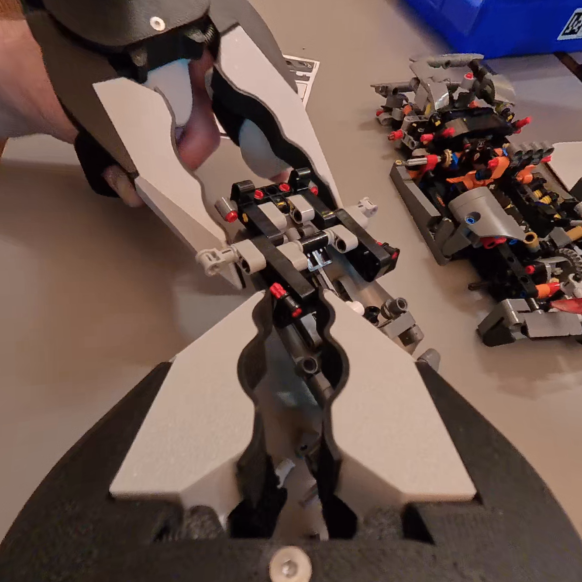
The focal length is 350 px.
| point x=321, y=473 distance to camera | 6.4 inches |
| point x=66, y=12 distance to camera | 6.0 inches |
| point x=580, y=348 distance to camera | 8.6 inches |
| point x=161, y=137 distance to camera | 6.4 inches |
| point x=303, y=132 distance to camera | 7.4 inches |
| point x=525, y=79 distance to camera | 16.4 inches |
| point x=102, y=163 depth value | 7.2 inches |
